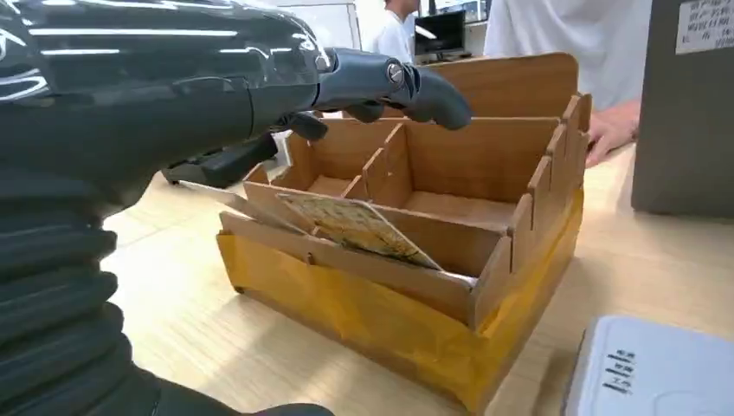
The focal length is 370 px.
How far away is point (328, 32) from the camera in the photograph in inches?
22.93

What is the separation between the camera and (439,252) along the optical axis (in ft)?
0.589

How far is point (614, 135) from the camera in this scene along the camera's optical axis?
43.2 centimetres

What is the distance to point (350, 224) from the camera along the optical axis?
15.1 cm

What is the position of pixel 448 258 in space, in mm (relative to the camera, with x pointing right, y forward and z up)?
(36, 178, -23)

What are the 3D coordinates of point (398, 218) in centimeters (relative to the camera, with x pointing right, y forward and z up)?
(1.3, 18.6, -0.4)

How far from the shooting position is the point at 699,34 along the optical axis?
0.217 metres

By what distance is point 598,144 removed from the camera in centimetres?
42.3

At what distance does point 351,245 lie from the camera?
7.09 inches

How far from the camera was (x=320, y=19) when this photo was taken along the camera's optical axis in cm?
56.7

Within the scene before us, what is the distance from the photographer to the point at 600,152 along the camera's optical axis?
1.368 ft
